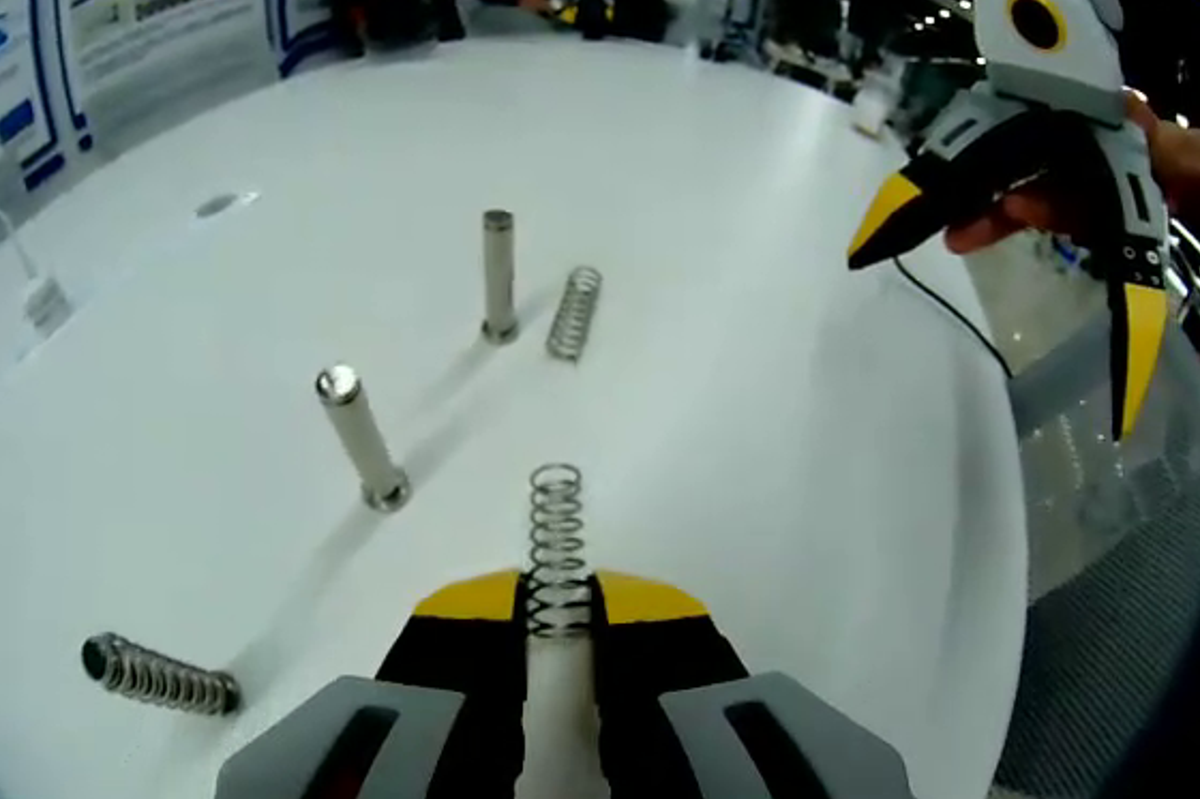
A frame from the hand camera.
Question: To grab the bare metal pin near [341, 393], should the gripper move toward the left or right side of the image?
Answer: left

Question: Suppose a sheet of paper hides the photo's left half. Would most of the bare metal pin near [341, 393] be hidden?
Answer: yes

